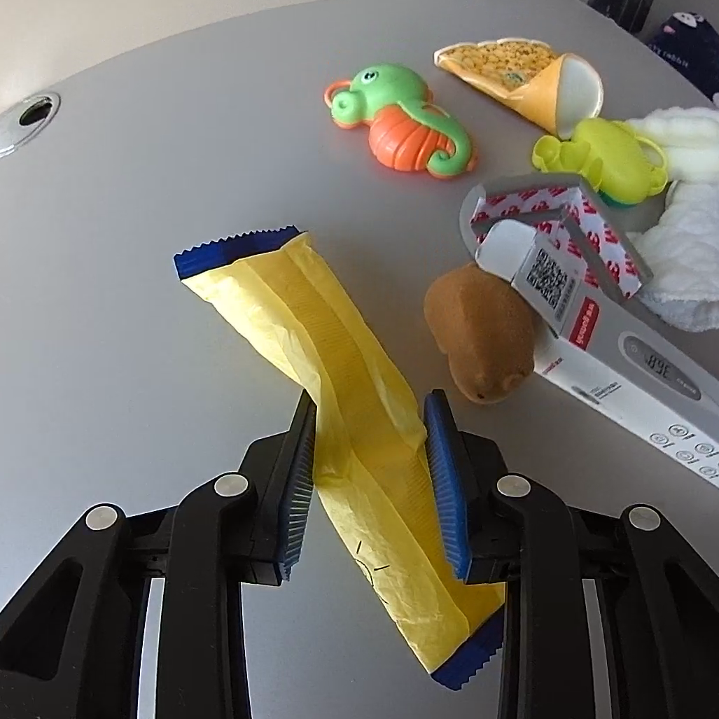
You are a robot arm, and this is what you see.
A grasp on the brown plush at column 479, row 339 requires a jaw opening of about 32 millimetres.
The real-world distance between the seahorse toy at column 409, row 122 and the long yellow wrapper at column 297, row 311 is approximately 111 millimetres.
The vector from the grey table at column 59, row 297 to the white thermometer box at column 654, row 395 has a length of 233 millimetres.
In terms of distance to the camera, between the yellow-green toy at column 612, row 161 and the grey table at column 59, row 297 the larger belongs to the yellow-green toy.
